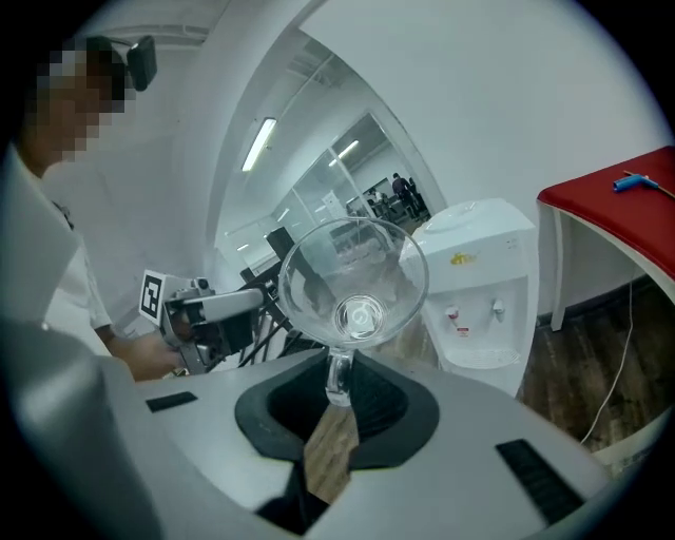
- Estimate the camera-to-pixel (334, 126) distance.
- About 2.028 m.
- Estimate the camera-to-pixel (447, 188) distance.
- About 0.531 m.
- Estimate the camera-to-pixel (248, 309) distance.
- About 0.171 m.
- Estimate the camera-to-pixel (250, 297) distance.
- About 0.173 m.
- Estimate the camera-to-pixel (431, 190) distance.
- About 1.984 m.
